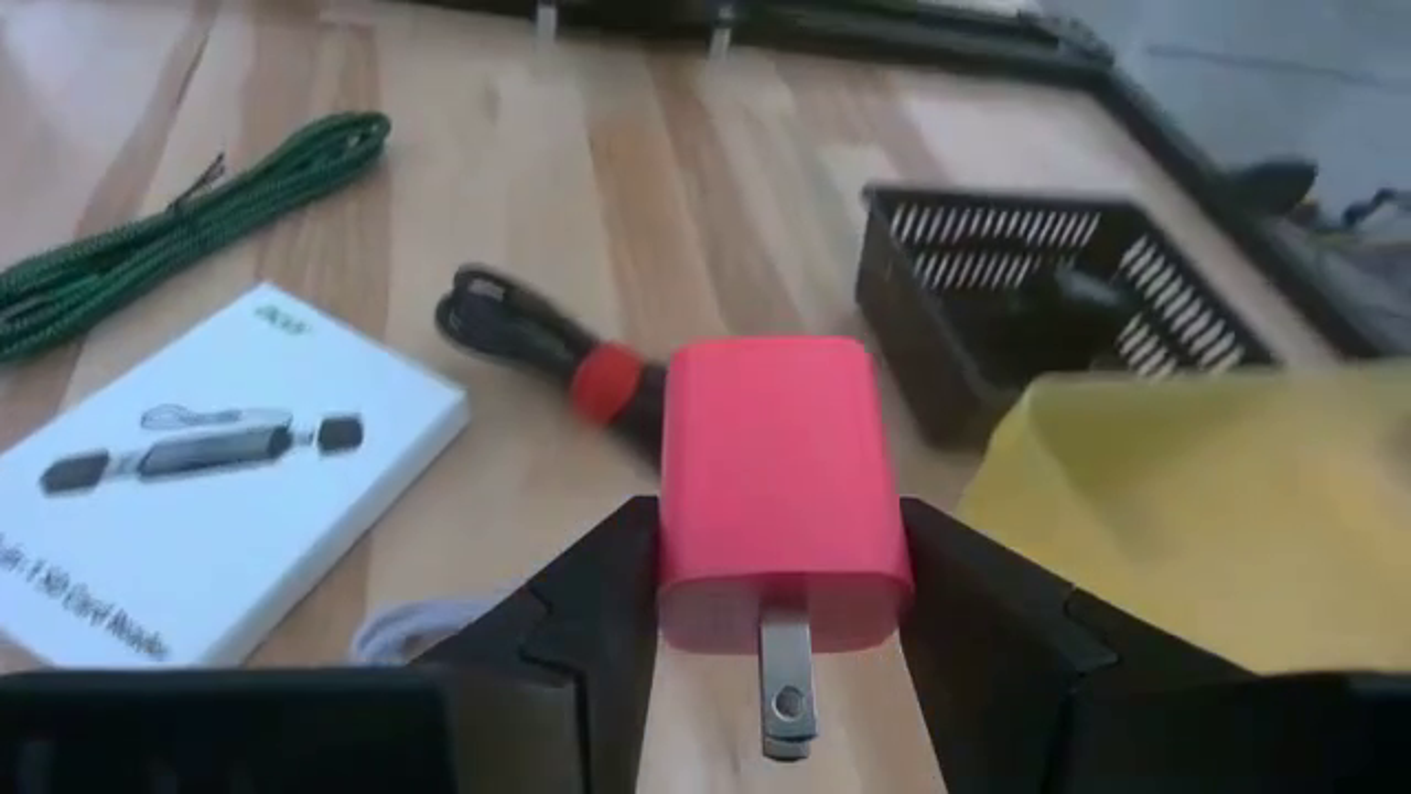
Input: Quick check: width of the pink charger block? Use cm.
Output: 3.0 cm
Input: Please report the distance between the lens and the pink charger block. Use cm.
Output: 9.0 cm
